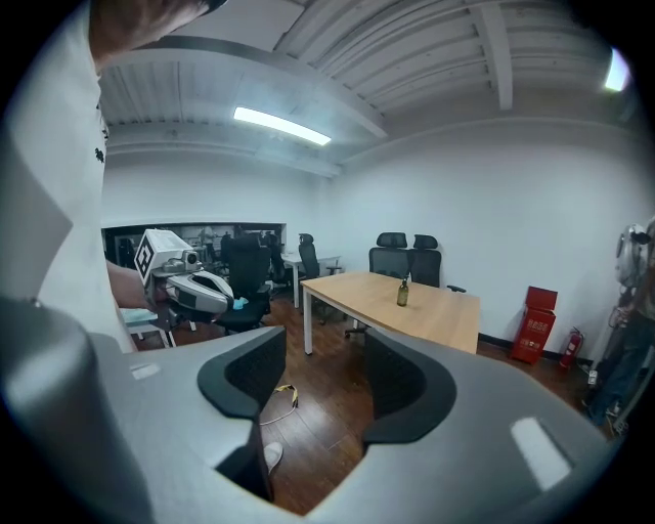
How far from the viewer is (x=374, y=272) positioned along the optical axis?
1.525 metres

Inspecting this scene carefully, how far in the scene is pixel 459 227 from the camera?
1.240 metres

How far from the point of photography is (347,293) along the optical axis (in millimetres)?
941

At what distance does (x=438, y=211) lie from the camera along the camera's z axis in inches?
54.29

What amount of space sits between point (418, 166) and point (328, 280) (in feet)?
5.313

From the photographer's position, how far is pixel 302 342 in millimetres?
1340

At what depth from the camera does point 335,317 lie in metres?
1.803

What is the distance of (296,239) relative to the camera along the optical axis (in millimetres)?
2747

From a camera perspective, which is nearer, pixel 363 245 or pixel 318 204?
pixel 363 245

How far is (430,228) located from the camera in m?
1.476

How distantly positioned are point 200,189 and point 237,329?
2.028 metres

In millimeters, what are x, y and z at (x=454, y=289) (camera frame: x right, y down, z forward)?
(1171, 275, 1183)

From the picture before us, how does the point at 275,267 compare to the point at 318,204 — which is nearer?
the point at 275,267

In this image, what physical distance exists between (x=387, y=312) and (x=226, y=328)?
3.707 ft

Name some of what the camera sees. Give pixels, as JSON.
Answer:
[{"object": "red box", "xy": [535, 307]}, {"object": "red fire extinguisher", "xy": [572, 346]}]

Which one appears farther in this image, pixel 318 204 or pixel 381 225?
pixel 318 204

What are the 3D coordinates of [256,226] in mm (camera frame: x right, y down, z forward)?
(-1175, -535, 2360)

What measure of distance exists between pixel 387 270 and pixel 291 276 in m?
1.454
